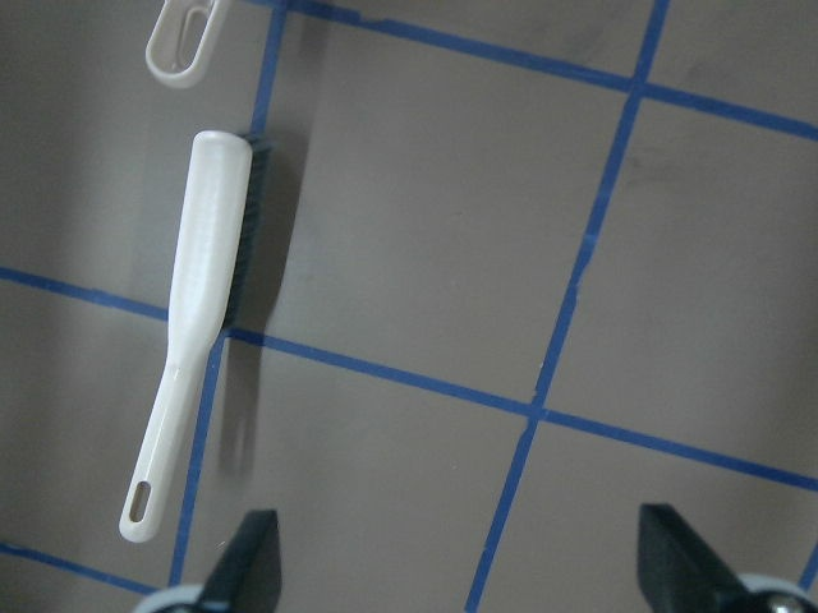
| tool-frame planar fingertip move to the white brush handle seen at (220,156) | left 13 centimetres; up 13 centimetres |
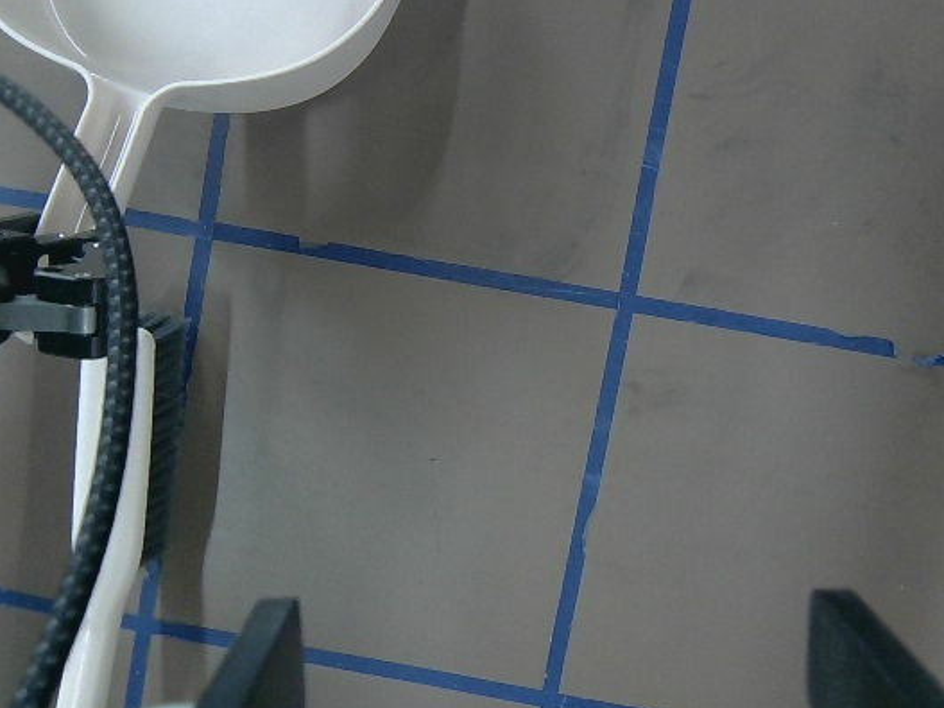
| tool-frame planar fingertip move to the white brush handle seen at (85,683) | left 23 centimetres; down 16 centimetres |
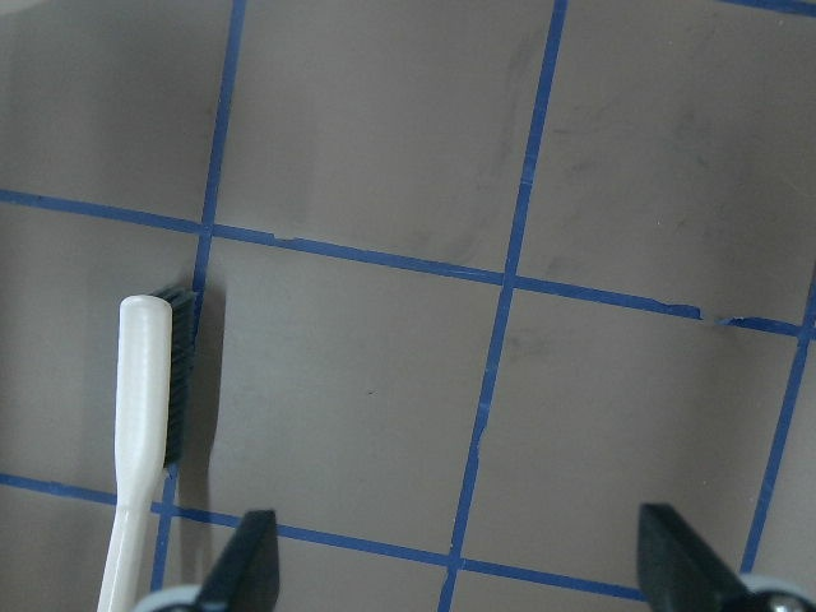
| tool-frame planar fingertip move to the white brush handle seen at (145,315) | left 20 centimetres; up 3 centimetres |
